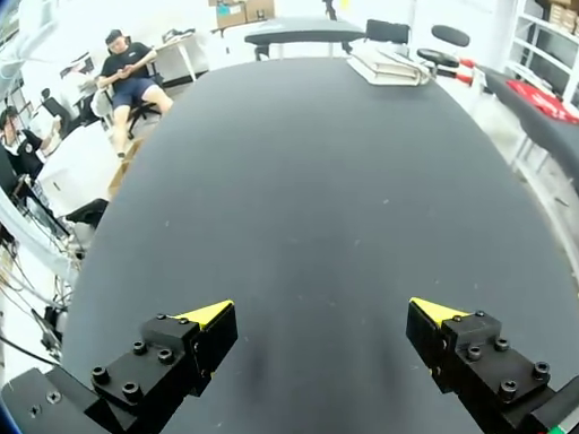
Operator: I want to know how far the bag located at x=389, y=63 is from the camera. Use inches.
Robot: 17.2
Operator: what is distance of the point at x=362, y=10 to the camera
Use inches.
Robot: 64.2
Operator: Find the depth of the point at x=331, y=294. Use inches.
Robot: 7.9
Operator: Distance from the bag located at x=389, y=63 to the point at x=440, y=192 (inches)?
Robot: 14.8
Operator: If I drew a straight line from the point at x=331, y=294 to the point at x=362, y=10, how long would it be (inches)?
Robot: 103.5
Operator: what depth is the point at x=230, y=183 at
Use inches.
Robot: 11.8
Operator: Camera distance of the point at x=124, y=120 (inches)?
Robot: 66.5
